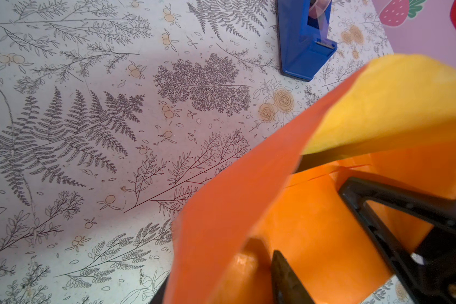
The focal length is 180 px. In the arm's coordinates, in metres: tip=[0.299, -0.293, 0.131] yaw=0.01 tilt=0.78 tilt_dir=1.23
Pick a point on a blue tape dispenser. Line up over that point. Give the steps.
Blue tape dispenser: at (307, 49)
Where the gripper would land: (194, 232)
Error right in the image ≈ 0.138 m
Error up in the image ≈ 0.229 m
Image right, in the arm's axes = (cos(yaw), sin(yaw)) = (cos(0.01), sin(0.01)) = (1.000, 0.010)
Image up, in the arm's axes = (-sin(yaw), cos(yaw)) = (-0.010, 1.000)
Move = error right × image right + error up × image up = 0.138 × (1.000, 0.010) + 0.229 × (-0.010, 1.000) = (0.136, 0.230) m
Goal = tip + move = (0.299, -0.293) + (0.136, 0.230) = (0.435, -0.063) m
Length of the move = √(0.136² + 0.230²) = 0.267 m
Lined up already (within 0.02 m)? 0.267 ≥ 0.02, so no
